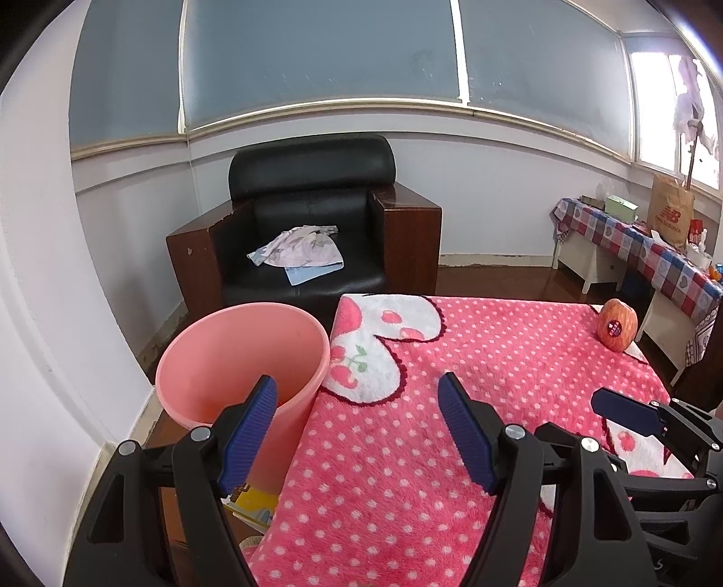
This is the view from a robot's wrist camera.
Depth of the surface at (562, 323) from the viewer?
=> About 37 centimetres.
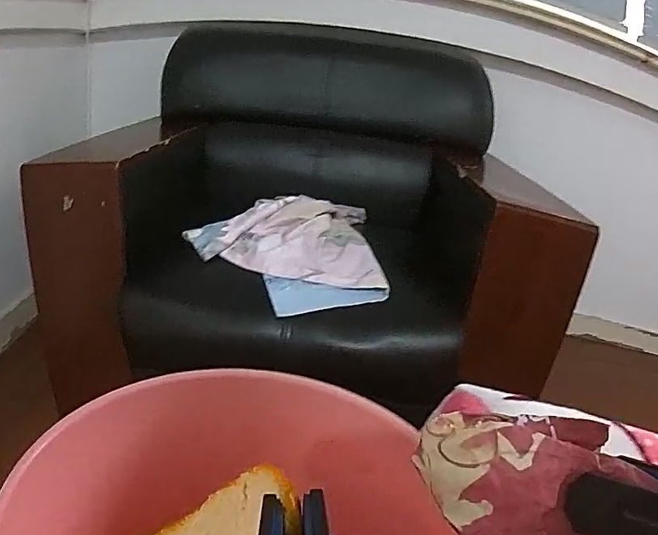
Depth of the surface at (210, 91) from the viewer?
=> About 116 centimetres.
